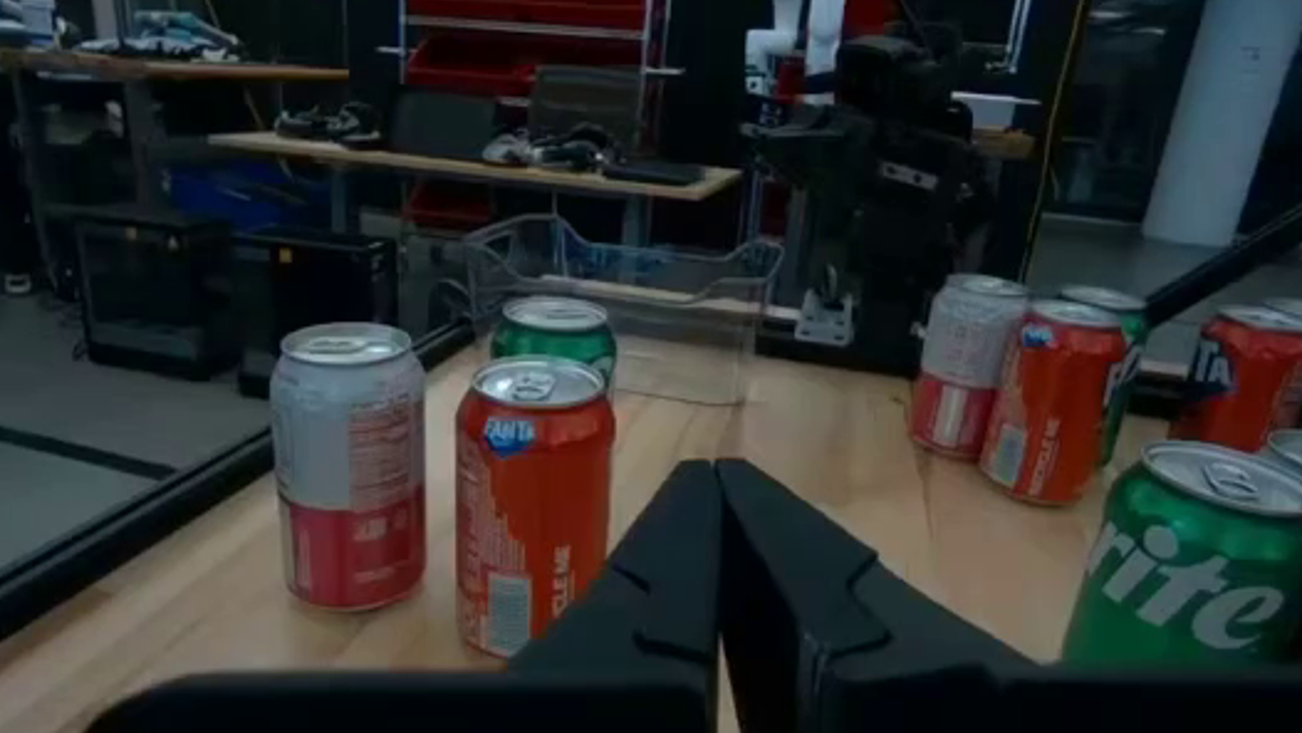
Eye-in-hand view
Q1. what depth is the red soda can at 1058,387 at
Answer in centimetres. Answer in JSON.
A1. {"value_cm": 48.4}

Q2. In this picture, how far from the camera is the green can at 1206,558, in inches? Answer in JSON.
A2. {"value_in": 10.5}

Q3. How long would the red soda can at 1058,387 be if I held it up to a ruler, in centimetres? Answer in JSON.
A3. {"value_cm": 12.6}

